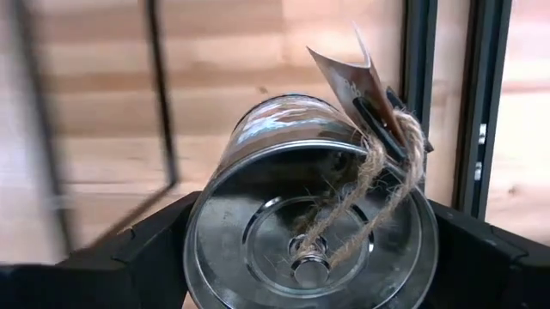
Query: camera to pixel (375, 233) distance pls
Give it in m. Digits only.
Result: 0.085
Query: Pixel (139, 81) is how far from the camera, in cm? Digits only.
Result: 26.9
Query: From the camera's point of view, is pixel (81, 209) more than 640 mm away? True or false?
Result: False
